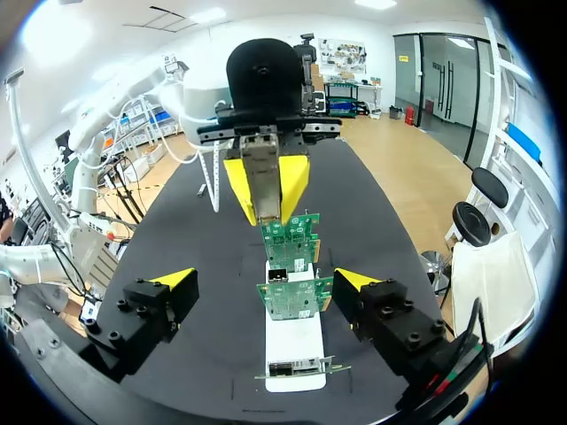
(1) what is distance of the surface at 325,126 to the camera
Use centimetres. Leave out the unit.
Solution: 15.4
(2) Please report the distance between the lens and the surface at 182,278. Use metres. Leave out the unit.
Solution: 0.084
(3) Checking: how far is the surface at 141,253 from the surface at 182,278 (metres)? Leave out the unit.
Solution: 0.395
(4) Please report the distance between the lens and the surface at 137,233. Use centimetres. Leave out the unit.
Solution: 41.8
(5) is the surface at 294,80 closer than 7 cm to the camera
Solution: No.
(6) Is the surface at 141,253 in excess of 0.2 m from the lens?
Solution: Yes.
